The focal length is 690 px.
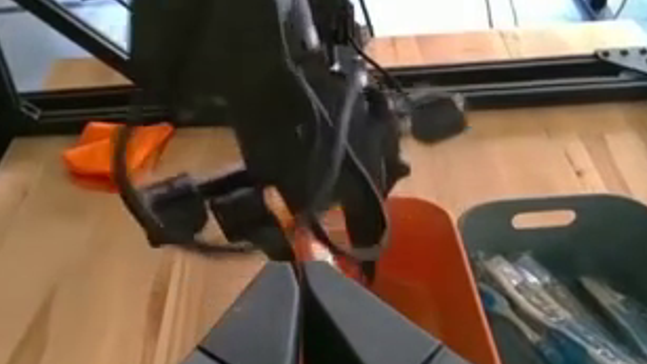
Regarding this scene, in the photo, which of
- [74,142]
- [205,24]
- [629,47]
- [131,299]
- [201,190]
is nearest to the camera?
[205,24]

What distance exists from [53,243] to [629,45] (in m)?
0.680

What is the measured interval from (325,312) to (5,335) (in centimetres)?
55.0

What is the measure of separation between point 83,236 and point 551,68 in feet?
1.815

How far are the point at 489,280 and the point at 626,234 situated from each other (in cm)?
10.6

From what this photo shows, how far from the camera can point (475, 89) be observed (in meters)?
0.792

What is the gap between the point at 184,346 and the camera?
0.541 m

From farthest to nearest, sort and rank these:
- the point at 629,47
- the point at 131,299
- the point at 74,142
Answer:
the point at 629,47 → the point at 74,142 → the point at 131,299

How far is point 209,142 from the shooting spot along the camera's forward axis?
75.6 cm

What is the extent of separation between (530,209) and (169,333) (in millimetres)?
301

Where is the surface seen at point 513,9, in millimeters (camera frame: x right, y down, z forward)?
(734, -682, 2779)

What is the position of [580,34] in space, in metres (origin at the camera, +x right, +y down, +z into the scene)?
(0.314, -0.183, 0.884)

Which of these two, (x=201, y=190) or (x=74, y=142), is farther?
(x=74, y=142)

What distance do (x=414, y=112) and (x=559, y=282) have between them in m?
0.235

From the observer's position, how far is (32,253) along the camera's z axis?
2.056 feet

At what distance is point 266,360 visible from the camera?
0.233 feet

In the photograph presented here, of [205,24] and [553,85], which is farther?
[553,85]

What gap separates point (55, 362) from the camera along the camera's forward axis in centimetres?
53.0

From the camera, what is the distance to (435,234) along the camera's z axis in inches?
21.53

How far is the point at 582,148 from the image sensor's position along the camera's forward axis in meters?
0.719

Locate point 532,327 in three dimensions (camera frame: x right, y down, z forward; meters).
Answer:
(0.148, 0.105, 0.516)

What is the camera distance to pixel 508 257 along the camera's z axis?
0.550 meters

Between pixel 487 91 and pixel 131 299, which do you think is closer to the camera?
pixel 131 299
